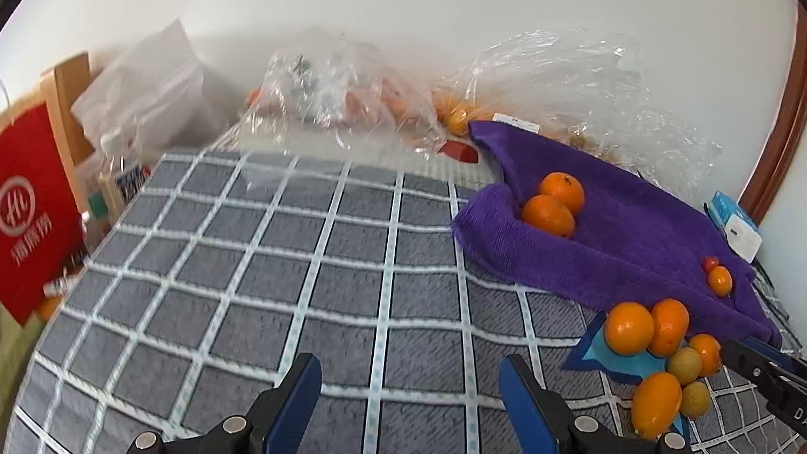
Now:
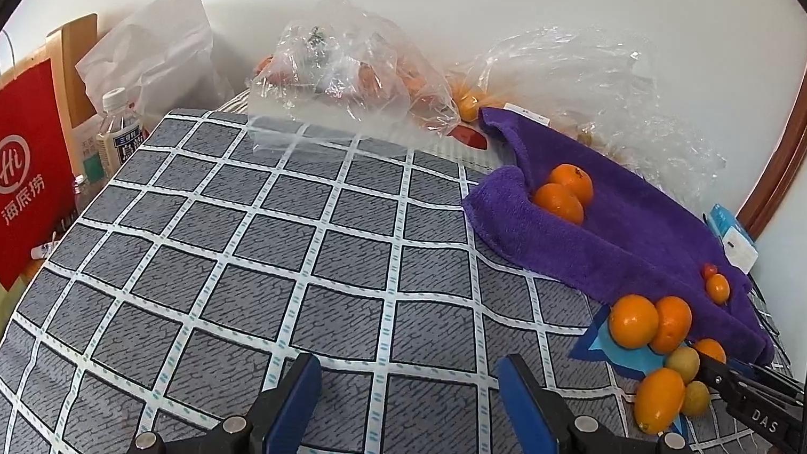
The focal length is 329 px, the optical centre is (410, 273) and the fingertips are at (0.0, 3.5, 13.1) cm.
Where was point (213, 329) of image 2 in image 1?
[221, 364]
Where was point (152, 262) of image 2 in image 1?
[162, 303]
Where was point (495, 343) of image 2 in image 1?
[485, 362]
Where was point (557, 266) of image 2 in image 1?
[546, 279]
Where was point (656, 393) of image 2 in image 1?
[653, 397]
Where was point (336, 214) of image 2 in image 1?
[329, 246]
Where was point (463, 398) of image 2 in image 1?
[451, 418]
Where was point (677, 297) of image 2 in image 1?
[673, 300]
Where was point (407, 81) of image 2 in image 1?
[392, 103]
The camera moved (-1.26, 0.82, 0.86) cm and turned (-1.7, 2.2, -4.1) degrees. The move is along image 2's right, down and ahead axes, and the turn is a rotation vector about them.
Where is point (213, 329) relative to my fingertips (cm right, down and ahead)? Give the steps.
Match in image 1: (221, 364)
Lens distortion: too large to triangulate
Estimated depth ≈ 11.8 cm
Right of the camera ≈ -8.2 cm
Down from the camera ≈ 2.3 cm
From the fingertips = (right, down, depth) − fingertips = (-8.2, 2.3, 11.8) − (0.0, 3.5, 13.1) = (-8.2, -1.2, -1.3) cm
Between the fingers? no
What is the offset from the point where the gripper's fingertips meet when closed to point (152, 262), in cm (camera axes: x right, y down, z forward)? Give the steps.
Match in image 1: (162, 303)
Lens distortion: too large to triangulate
Estimated depth ≈ 12.7 cm
Right of the camera ≈ -12.9 cm
Down from the camera ≈ -0.6 cm
From the fingertips = (right, down, depth) − fingertips = (-12.9, -0.6, 12.7) − (0.0, 3.5, 13.1) = (-12.9, -4.1, -0.4) cm
Between the fingers? no
